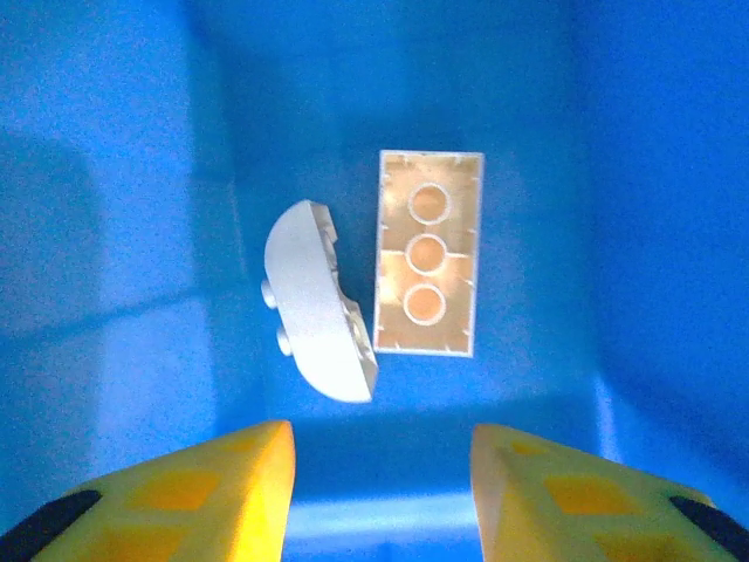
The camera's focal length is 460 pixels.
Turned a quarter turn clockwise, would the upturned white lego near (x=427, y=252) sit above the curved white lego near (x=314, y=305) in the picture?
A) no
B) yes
A)
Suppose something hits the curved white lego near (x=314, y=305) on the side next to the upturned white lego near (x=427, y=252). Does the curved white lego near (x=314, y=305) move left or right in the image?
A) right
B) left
B)
